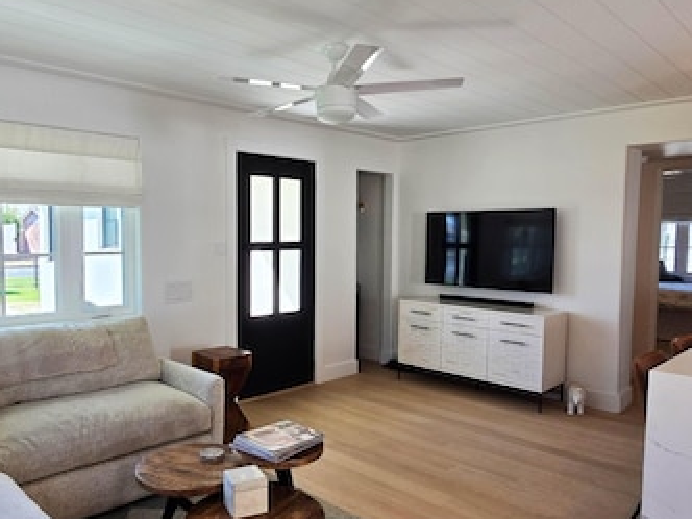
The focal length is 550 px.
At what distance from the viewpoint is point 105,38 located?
2.75 meters

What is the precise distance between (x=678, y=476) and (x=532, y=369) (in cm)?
247

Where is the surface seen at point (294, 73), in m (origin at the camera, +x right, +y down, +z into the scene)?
(-0.34, -1.15, 3.46)

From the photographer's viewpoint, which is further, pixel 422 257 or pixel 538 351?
pixel 422 257

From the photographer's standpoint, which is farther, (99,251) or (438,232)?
(438,232)

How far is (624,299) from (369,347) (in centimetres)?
254

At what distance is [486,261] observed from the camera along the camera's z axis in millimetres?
5218

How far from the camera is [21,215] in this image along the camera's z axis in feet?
10.8

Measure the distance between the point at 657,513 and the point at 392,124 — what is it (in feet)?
12.0

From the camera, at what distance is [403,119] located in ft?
15.9

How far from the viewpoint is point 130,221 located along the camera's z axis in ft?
12.4

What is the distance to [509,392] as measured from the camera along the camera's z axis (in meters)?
4.94

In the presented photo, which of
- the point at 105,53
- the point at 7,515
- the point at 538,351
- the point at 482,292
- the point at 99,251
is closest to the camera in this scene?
the point at 7,515

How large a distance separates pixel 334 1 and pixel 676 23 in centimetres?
164

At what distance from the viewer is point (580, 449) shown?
383 centimetres

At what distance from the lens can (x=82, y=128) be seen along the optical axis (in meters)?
3.43

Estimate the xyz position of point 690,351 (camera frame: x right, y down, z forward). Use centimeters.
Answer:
(146, 40, 252)

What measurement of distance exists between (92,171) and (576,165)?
3752 millimetres

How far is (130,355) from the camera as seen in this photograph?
127 inches

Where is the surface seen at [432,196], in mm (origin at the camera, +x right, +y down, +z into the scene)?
(830, -618, 5665)

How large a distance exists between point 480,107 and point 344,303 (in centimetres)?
218

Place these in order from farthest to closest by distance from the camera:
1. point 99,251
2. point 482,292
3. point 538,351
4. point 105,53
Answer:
point 482,292, point 538,351, point 99,251, point 105,53

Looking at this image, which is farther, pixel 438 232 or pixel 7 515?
pixel 438 232
